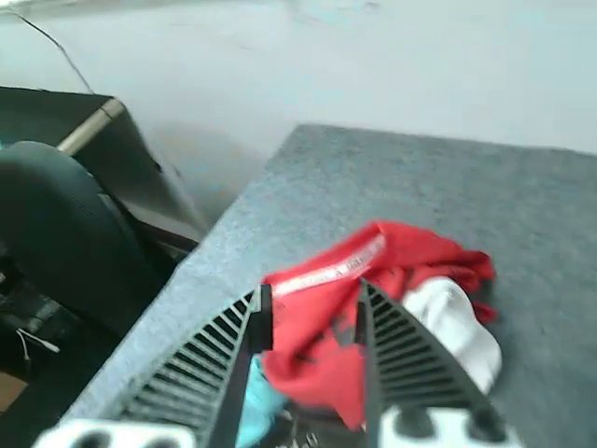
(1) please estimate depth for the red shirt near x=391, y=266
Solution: The camera is 33.7 centimetres from the red shirt near x=391, y=266.
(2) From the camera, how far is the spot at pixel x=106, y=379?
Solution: It's 50.4 centimetres away.
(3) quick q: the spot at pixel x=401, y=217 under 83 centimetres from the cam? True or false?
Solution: True.
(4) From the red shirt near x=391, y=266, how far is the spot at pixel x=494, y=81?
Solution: Around 28.6 centimetres.
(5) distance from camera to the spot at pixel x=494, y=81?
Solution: I'd say 48.1 centimetres.
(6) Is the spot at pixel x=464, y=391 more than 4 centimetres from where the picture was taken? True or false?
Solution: True.
